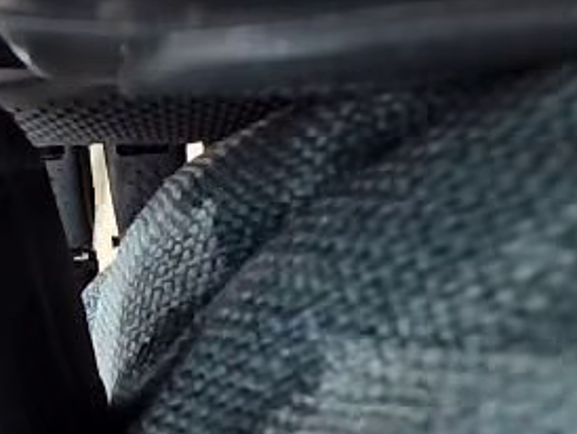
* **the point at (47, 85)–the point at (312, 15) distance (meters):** 0.033
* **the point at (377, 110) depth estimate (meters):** 0.069
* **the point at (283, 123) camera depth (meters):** 0.073
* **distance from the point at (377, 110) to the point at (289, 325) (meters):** 0.024
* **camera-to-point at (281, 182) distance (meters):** 0.071
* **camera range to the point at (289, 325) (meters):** 0.061
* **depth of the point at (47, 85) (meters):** 0.072
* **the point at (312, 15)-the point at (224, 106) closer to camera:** point at (312, 15)
